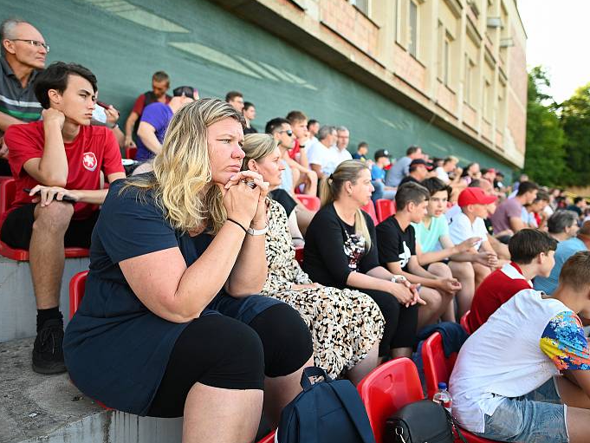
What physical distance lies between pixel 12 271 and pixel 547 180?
42856 mm

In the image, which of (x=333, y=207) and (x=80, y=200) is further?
(x=333, y=207)

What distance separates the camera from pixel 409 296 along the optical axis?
2911 millimetres

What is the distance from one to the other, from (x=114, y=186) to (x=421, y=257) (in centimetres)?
301

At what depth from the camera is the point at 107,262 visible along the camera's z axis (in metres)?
1.56

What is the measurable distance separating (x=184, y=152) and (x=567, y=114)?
187 feet

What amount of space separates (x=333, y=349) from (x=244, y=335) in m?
0.93

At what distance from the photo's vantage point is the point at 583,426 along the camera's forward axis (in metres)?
1.96

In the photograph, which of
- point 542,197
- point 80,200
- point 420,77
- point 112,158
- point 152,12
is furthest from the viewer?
point 420,77

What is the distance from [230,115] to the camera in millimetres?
1775

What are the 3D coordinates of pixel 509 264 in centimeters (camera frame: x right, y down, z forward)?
(144, 29, 301)

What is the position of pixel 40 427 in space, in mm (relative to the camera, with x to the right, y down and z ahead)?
(-815, 660, 1453)

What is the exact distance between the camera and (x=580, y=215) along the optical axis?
16.8 m

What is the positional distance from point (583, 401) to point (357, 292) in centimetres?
121

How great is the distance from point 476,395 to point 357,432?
88 cm

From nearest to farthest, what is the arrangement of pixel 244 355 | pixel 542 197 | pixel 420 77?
1. pixel 244 355
2. pixel 542 197
3. pixel 420 77

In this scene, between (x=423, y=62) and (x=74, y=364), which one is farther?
(x=423, y=62)

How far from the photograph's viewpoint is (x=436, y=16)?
13.8 m

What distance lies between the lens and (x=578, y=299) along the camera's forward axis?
228 centimetres

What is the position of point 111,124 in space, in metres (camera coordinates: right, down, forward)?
(-1.73, -0.91, 4.28)

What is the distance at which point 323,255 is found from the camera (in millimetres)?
2997

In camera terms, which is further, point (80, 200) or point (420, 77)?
point (420, 77)

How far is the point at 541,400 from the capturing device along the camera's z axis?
215 cm
